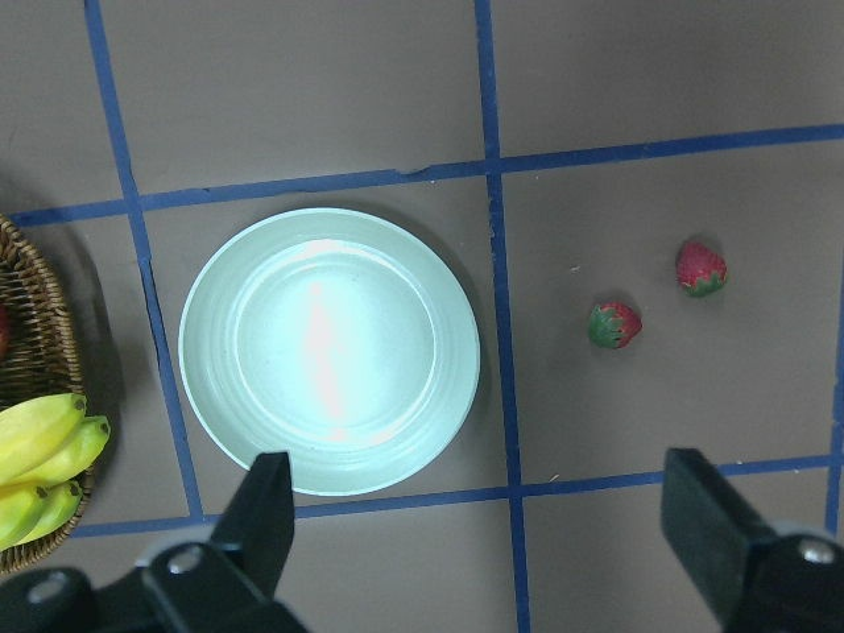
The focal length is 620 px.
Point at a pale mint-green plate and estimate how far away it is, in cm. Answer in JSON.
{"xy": [330, 350], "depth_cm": 42.4}
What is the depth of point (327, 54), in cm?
38.5
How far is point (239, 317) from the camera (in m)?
0.414
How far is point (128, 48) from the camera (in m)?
0.383
